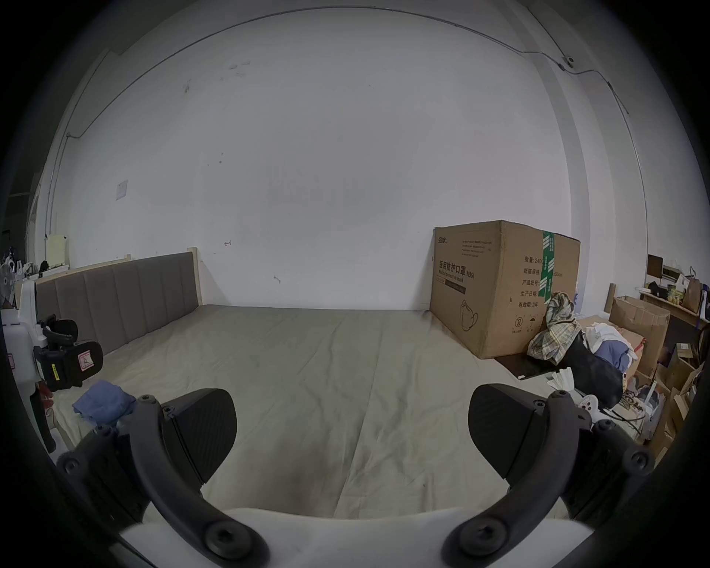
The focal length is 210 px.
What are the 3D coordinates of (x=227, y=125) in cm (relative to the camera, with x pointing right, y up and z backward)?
(-85.1, 106.1, -96.2)

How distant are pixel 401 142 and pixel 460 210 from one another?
538 mm

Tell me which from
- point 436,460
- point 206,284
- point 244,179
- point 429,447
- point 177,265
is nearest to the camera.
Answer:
point 436,460

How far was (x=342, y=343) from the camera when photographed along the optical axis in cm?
79.0

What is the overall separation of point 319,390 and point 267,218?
39.13 inches

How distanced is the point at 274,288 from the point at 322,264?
1.085ft

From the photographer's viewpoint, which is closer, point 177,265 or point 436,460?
point 436,460

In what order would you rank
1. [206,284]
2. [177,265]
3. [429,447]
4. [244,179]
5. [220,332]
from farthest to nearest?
1. [206,284]
2. [244,179]
3. [177,265]
4. [220,332]
5. [429,447]

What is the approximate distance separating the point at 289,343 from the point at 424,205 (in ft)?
3.319

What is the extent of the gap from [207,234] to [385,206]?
44.45 inches

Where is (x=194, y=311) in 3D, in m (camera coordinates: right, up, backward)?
(-0.981, -0.165, -1.037)

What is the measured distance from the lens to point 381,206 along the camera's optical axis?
44.24 inches

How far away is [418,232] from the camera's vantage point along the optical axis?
1.159 metres

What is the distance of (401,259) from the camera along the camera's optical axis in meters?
1.188

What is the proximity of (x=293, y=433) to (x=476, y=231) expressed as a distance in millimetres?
877

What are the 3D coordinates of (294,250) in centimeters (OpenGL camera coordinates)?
(-34.8, 19.8, -116.3)

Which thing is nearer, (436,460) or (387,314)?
(436,460)

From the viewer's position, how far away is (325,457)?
307mm

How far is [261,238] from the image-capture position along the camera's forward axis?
1142mm

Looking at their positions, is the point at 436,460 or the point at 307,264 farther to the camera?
the point at 307,264

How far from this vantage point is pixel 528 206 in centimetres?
110.4

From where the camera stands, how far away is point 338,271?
3.910 ft

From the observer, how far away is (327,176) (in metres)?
1.080
